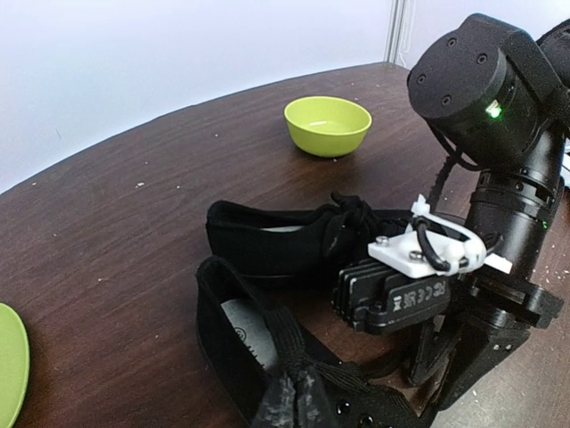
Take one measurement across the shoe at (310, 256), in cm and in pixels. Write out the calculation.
Actual size ~ 6.2 cm
Edge pixels: (307, 210), (312, 287)
Apparent size = sqrt((312 - 307)**2 + (287 - 210)**2) = 77 px
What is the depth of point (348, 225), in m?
0.210
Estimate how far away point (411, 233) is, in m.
0.139
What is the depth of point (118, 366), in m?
0.191
